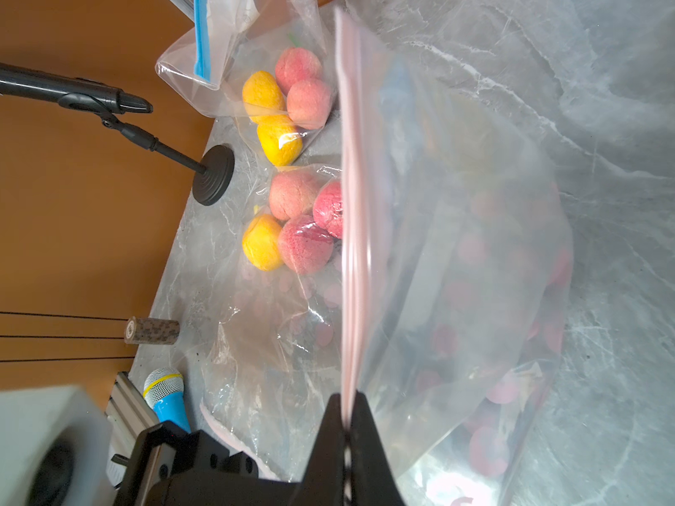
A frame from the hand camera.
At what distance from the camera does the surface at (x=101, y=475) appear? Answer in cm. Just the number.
9.4

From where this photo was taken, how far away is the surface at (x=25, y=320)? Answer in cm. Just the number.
49.1

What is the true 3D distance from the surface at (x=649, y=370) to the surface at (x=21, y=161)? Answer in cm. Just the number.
76.8

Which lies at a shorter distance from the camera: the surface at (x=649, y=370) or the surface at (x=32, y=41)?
surface at (x=649, y=370)

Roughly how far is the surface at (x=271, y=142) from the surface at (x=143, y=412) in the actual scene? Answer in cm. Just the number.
48.7

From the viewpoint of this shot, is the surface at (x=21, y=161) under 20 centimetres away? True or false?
false

